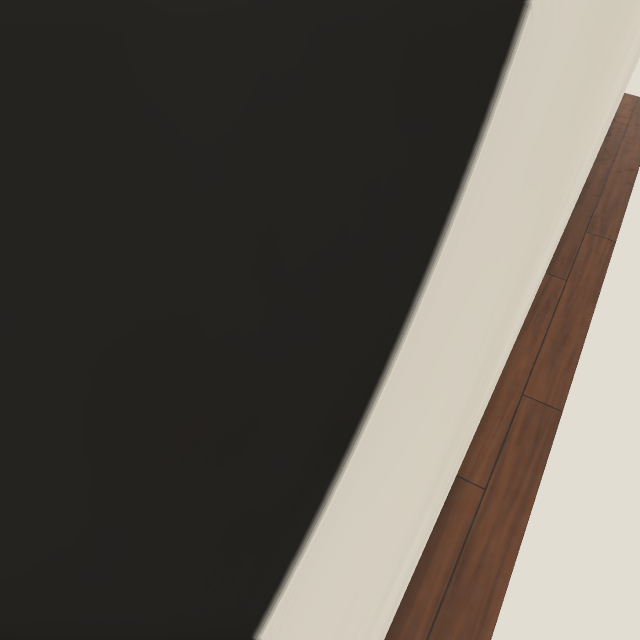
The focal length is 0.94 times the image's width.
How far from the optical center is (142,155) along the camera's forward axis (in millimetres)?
157

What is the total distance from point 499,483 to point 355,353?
4.137ft

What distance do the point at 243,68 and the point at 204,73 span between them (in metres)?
0.02

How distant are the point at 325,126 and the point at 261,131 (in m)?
0.05

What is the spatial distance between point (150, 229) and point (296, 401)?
0.21 metres

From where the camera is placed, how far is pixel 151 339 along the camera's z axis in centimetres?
19.5

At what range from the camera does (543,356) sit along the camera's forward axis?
192.1cm

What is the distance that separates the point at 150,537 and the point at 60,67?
0.640 feet

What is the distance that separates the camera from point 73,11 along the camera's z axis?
0.12 m

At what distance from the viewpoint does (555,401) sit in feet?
5.87

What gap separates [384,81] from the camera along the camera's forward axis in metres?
0.29

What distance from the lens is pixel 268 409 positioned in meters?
0.33

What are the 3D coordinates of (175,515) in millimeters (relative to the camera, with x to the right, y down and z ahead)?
(-64, 87, 270)

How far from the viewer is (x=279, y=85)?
0.672ft

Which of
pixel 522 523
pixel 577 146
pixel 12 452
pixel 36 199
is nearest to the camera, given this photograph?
pixel 577 146

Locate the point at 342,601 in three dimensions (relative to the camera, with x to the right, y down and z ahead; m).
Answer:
(0.001, 0.018, 0.038)

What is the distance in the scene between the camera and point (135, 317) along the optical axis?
183mm

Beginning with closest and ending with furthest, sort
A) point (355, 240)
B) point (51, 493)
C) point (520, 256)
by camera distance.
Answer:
1. point (520, 256)
2. point (51, 493)
3. point (355, 240)

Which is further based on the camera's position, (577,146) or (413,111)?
(413,111)

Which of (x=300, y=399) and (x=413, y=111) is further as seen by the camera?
(x=300, y=399)

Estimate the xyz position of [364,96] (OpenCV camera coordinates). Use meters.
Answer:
(0.020, -0.102, 0.276)

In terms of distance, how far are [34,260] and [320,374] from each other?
26.8 cm

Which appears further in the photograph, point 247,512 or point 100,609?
point 247,512
